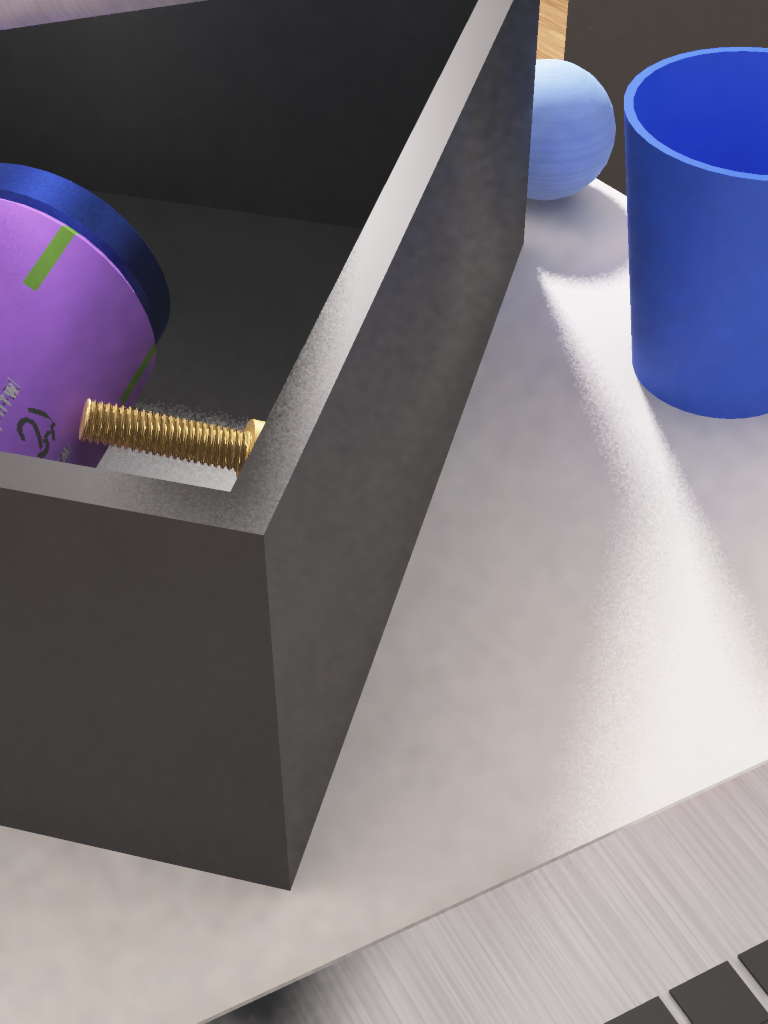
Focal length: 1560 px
hey which is further back, the point at (129,459) or the bolt at pixel (168,435)
Return JSON.
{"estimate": "point at (129,459)"}
Camera-to-point at (558,621) range, in cm? Return JSON.
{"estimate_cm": 45.1}
Identify the one closer to the camera: the point at (81,84) or the point at (635,854). Return JSON.
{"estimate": "point at (635,854)"}
hey which is further back, the point at (708,898) or the point at (5,49)
Return JSON.
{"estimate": "point at (5,49)"}
